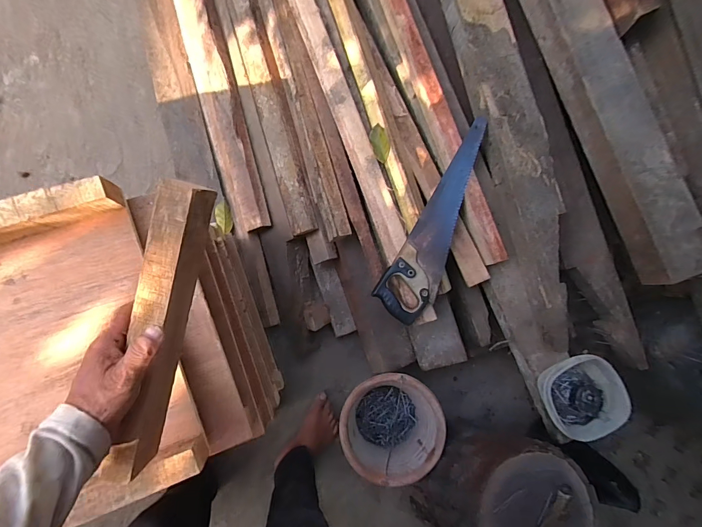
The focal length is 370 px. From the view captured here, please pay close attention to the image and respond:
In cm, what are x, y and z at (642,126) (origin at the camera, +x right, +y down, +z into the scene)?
(64.5, -30.3, 82.8)

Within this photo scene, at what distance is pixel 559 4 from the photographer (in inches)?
32.59

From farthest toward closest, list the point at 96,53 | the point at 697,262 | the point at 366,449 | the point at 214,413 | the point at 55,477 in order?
the point at 96,53
the point at 366,449
the point at 697,262
the point at 214,413
the point at 55,477

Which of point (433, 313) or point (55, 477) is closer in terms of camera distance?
point (55, 477)

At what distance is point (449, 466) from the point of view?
0.855 meters

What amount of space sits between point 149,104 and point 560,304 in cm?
120.0

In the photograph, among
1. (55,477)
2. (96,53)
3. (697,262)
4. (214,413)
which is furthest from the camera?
(96,53)

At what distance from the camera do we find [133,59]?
1.083 meters

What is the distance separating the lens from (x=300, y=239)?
0.983 meters

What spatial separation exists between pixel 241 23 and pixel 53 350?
34.61 inches

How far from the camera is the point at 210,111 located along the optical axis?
39.64 inches

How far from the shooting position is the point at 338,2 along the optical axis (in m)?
0.903

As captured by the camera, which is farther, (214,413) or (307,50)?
(307,50)

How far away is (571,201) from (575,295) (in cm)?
26.5

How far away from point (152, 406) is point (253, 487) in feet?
2.416

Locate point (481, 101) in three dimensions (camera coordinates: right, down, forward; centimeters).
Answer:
(30.7, -38.1, 88.3)

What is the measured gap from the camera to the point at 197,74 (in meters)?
1.020

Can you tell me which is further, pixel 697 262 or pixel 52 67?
pixel 52 67

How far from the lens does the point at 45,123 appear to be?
1034 millimetres

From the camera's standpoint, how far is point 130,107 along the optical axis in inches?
42.34

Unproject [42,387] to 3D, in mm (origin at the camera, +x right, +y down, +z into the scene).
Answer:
(-419, 169, 509)

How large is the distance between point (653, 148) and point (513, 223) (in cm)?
32.0

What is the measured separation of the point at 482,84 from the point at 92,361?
0.918 metres
